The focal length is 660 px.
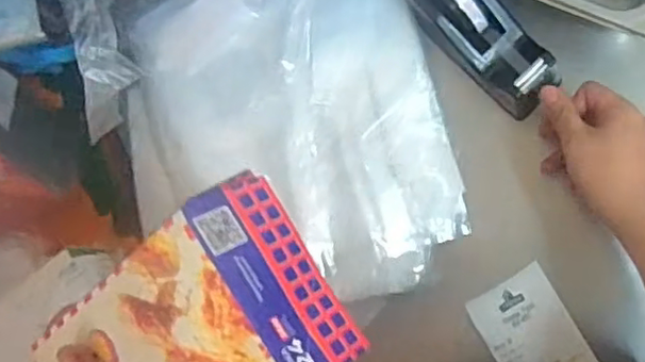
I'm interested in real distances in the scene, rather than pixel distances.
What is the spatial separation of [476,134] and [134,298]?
1.137 feet

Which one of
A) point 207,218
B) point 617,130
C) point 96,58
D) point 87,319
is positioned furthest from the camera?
point 96,58

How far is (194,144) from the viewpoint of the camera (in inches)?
25.08

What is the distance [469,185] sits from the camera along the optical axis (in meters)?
0.605

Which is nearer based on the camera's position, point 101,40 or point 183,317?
point 183,317

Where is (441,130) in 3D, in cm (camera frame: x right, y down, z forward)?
(11.1, -4.7, 59.8)

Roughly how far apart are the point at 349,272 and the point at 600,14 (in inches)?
12.35

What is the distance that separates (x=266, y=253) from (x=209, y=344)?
0.051m

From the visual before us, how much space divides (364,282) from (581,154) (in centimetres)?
22.8

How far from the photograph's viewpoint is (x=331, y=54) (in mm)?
617

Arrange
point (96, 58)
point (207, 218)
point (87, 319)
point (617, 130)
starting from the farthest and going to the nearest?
1. point (96, 58)
2. point (617, 130)
3. point (87, 319)
4. point (207, 218)

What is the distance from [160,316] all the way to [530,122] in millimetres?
374

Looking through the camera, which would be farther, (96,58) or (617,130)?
(96,58)

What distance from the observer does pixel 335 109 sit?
613 millimetres

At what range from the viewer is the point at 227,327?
13.27 inches

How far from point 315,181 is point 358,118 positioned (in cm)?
6.9

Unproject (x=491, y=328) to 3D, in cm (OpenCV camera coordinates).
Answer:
(15.5, 13.4, 58.6)

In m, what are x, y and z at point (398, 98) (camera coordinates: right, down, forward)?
(0.072, -0.076, 0.600)

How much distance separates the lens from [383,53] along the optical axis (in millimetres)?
609

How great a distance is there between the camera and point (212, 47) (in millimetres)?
639

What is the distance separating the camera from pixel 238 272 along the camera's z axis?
33.6cm

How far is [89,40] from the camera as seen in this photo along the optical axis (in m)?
0.591

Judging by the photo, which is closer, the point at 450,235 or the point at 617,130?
the point at 617,130
